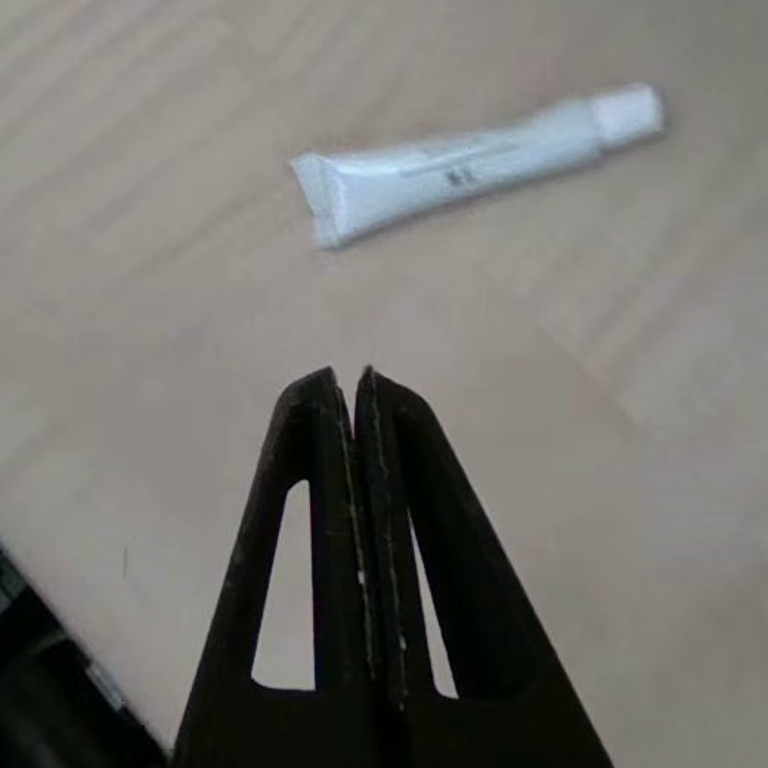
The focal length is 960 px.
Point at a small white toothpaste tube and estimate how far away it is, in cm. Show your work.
Location: (371, 188)
Edges: (309, 205), (655, 89)
Apparent span = sqrt((655 - 309)^2 + (205 - 89)^2) = 365 px
True span ≈ 7.4 cm
Depth = focal length * true span / apparent span = 960 * 7.4 / 365 = 19.5 cm
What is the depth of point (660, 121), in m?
0.193
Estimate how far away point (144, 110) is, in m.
0.225
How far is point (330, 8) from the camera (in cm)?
21.6
